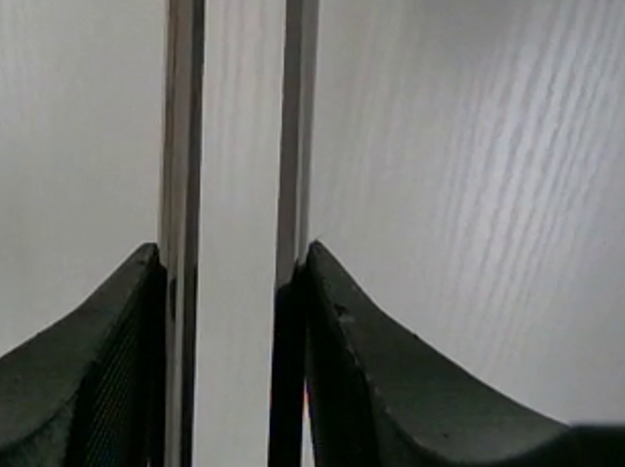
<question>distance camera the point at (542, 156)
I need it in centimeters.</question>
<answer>Roughly 23 cm from the viewpoint.</answer>
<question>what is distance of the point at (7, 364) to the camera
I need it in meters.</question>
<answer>It's 0.09 m away.</answer>
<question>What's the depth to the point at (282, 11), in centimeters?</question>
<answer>23 cm, roughly.</answer>
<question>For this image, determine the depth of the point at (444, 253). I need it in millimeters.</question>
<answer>I'd estimate 256 mm.</answer>
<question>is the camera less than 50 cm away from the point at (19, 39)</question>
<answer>yes</answer>
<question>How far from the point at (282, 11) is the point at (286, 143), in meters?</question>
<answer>0.04 m</answer>
